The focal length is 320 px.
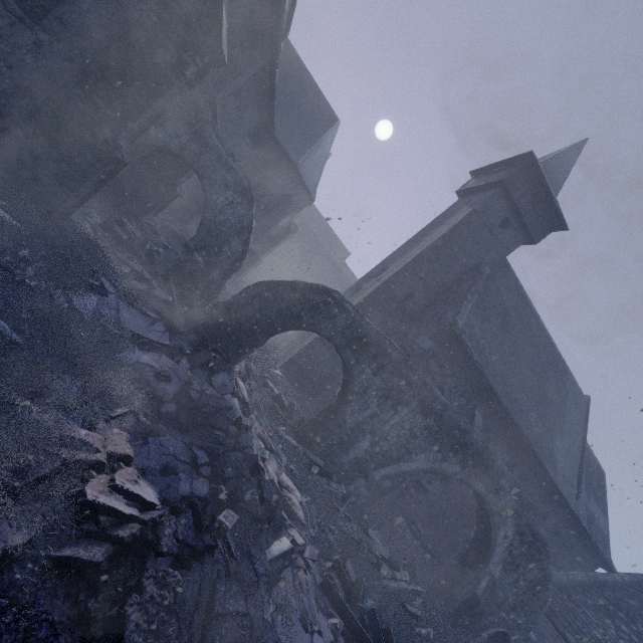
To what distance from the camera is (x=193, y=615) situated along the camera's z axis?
9.96ft

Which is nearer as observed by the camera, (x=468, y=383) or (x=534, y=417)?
(x=468, y=383)

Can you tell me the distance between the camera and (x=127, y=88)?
19.6 ft

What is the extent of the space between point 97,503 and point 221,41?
7540 millimetres

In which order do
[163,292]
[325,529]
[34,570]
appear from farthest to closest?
1. [163,292]
2. [325,529]
3. [34,570]

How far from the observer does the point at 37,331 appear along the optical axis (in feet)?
13.7

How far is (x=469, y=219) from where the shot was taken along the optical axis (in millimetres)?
15367

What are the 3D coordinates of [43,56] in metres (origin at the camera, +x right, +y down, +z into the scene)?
(-4.46, -4.25, 5.16)

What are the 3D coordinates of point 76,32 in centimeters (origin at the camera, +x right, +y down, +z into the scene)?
(-396, -467, 520)

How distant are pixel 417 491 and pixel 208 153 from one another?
47.5 ft

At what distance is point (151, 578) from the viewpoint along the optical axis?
105 inches

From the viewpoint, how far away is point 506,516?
34.8 feet

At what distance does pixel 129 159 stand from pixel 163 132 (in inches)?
114

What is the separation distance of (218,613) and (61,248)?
6061 mm

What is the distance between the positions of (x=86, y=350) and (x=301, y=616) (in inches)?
197

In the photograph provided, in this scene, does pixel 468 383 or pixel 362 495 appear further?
pixel 468 383

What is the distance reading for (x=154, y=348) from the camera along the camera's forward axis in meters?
6.39

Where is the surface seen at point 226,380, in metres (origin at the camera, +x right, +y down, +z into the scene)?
(-2.18, 1.35, 7.39)

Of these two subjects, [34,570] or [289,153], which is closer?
[34,570]

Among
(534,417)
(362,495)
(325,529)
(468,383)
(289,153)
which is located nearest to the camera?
(325,529)

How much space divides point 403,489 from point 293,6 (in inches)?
707

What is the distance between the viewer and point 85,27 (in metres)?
5.23

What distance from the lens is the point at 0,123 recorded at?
18.5ft
